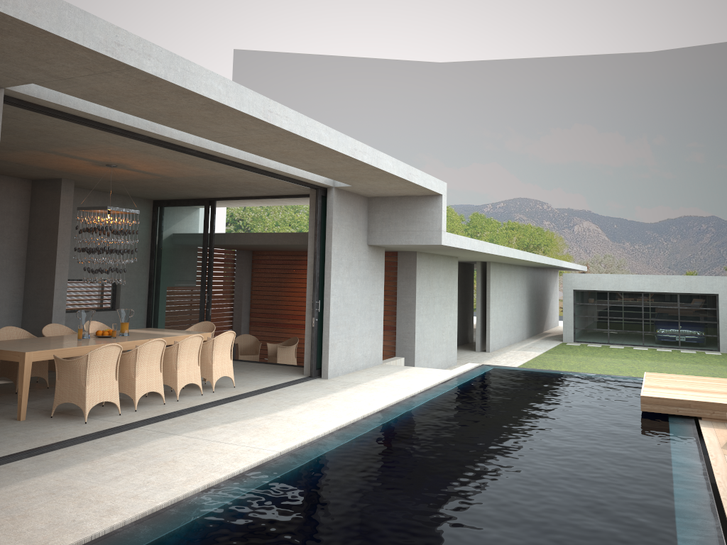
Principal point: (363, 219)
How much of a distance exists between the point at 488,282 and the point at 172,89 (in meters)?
16.8

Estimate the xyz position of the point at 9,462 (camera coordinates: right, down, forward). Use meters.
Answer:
(-3.15, 2.16, 5.59)

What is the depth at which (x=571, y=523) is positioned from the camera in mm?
4536

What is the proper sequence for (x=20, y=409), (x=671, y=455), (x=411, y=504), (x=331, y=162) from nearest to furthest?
(x=411, y=504) < (x=671, y=455) < (x=20, y=409) < (x=331, y=162)

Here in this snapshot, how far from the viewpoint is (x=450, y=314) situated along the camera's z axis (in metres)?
16.8

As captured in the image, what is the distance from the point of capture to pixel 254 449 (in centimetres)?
622

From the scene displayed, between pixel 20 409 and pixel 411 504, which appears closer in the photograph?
pixel 411 504

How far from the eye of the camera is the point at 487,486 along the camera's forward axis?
5309mm

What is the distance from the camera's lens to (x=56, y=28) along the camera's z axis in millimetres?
4137

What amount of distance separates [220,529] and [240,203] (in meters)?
9.93

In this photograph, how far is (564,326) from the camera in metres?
25.4

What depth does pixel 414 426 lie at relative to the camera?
24.3 feet

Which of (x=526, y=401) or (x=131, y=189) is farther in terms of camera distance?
(x=131, y=189)

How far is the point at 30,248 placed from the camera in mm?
10817

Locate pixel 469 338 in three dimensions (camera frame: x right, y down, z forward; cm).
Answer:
(402, 451, 2377)

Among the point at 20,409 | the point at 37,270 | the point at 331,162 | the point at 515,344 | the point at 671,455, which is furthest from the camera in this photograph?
the point at 515,344

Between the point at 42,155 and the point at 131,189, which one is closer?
the point at 42,155

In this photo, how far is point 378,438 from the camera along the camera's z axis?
6.81 m

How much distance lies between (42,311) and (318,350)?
15.4 ft

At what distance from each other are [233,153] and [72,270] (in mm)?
5340

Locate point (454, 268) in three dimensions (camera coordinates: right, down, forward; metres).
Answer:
(2.47, 1.33, 17.13)

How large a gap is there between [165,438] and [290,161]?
3.82 meters

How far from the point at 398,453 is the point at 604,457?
207cm
